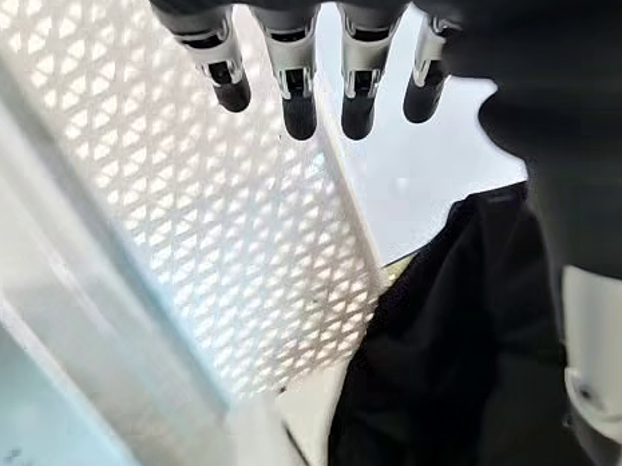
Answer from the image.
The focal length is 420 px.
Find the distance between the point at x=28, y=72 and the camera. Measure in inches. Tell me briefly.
I'd say 8.8 inches.
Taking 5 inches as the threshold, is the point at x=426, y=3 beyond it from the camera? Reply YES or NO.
NO
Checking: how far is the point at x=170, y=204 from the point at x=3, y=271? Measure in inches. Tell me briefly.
Just about 3.8 inches.
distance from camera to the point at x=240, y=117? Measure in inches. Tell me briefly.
Looks like 9.8 inches.
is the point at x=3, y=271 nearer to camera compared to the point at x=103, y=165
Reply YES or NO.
YES
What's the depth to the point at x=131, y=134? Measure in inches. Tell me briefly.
Roughly 9.6 inches from the viewpoint.
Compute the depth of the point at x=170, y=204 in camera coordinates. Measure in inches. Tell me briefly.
10.3 inches.
